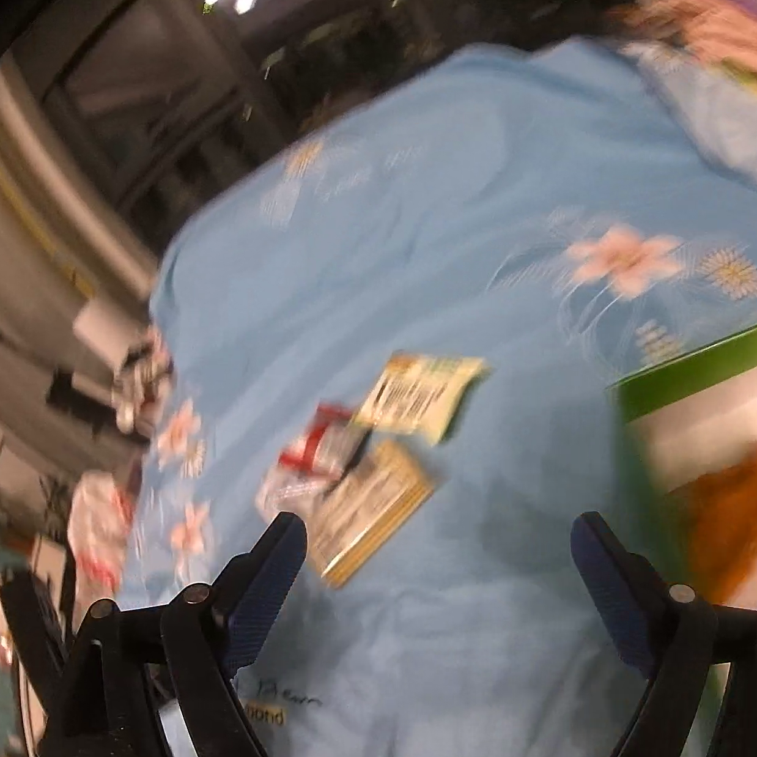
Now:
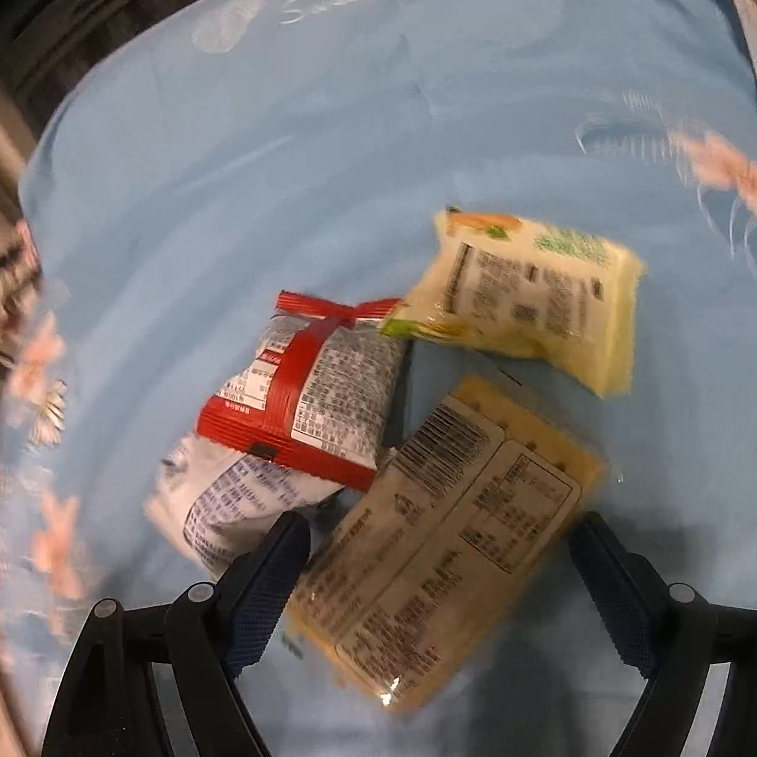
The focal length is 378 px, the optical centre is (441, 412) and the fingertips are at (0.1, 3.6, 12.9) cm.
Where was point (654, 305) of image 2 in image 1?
[496, 386]
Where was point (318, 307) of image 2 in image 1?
[334, 410]
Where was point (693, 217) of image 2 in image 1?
[547, 322]
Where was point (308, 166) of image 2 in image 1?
[341, 322]
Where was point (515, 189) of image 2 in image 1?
[439, 330]
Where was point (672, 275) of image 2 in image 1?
[514, 367]
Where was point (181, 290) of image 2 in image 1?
[274, 397]
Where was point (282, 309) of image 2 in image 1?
[318, 410]
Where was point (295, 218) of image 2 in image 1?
[332, 358]
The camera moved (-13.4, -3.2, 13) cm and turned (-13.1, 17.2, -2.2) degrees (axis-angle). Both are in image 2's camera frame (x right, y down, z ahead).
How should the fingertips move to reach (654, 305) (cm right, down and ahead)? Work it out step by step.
In image 1: (496, 386)
Lens distortion: too large to triangulate
Estimated depth ≈ 13.7 cm
Right of the camera ≈ 9.0 cm
Down from the camera ≈ -4.5 cm
Offset = (right, down, depth) - fingertips = (9.0, -4.5, 13.7) - (0.1, 3.6, 12.9) = (8.9, -8.1, 0.8) cm
Is that point where the fingertips would close? no
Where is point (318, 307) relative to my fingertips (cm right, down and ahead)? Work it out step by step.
In image 1: (334, 410)
Lens distortion: small
Corrected for the turn = (334, 410) rotated by (13.1, -17.2, 2.2) degrees = (191, 307)
Shift in x = 191 - 318 = -127 px
Pixels from centre = 191 - 441 = -250 px
Depth = (focal length * move right - pixels from centre * move ahead) / shift = (378 * (-13.4) - (-250) * 13) / (-127) = (-5065.2 - (-3250)) / (-127) = -1815.2 / (-127) = 14.3 cm
Right of the camera ≈ -5.0 cm
Down from the camera ≈ -4.2 cm
Offset = (right, down, depth) - fingertips = (-5.0, -4.2, 14.3) - (0.1, 3.6, 12.9) = (-5.1, -7.8, 1.4) cm
Is that point where the fingertips would close? no
